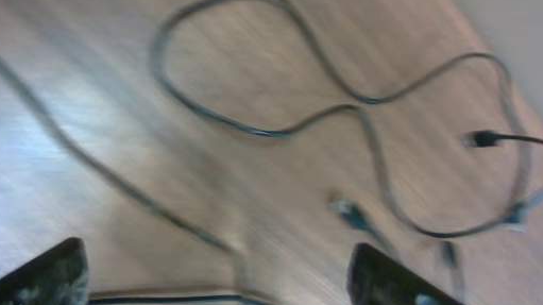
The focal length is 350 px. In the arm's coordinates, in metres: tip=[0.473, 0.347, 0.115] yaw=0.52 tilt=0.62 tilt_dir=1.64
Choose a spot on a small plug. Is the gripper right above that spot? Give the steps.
Small plug: pixel (478, 139)
Spot straight below the gripper: (158, 207)
Gap right in the image ≈ 0.291 m
Gap up in the image ≈ 0.055 m
Image right, in the arm's axes = (cos(yaw), sin(yaw)) = (cos(0.52), sin(0.52)) = (0.868, 0.497)
Image up, in the arm's axes = (-sin(yaw), cos(yaw)) = (-0.497, 0.868)
Move = gap right × image right + gap up × image up = 0.291 × (0.868, 0.497) + 0.055 × (-0.497, 0.868) = (0.225, 0.192) m
Target = tip + move = (0.473, 0.347) + (0.225, 0.192) = (0.698, 0.539) m
Length of the move = √(0.225² + 0.192²) = 0.296 m
Lined up (within 0.02 m)? 0.296 ≥ 0.02, so no
